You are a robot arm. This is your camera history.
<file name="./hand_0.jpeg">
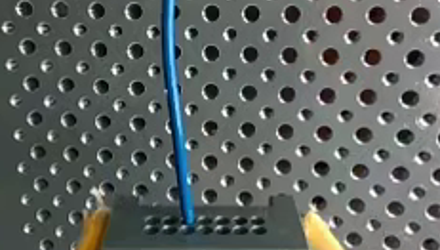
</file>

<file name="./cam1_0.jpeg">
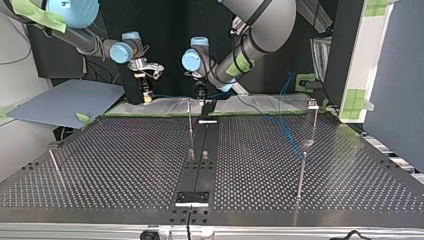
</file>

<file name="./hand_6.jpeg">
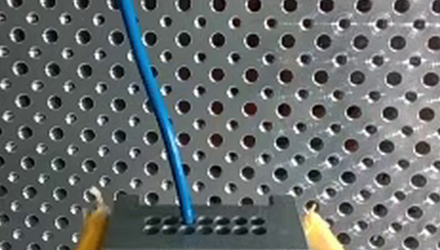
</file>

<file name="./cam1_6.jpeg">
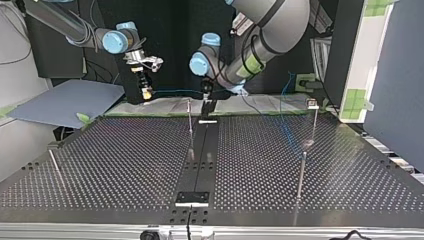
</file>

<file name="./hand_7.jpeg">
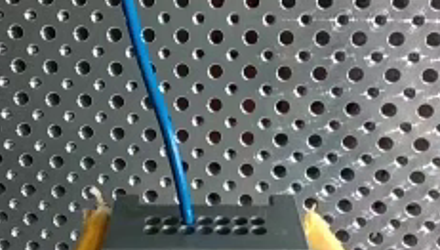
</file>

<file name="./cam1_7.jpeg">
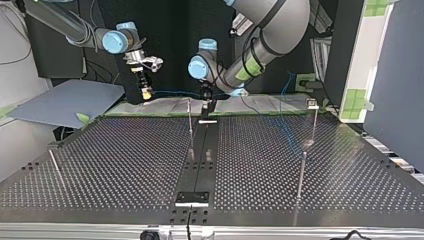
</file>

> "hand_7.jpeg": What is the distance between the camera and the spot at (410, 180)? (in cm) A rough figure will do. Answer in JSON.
{"value_cm": 35}
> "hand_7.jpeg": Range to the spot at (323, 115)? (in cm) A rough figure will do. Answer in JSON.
{"value_cm": 34}
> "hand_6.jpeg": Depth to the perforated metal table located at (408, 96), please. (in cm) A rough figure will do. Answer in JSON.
{"value_cm": 34}
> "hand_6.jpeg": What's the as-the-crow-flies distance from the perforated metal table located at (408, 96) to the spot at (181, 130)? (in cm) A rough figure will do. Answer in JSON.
{"value_cm": 13}
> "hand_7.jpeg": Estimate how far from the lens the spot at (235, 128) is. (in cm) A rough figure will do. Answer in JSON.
{"value_cm": 35}
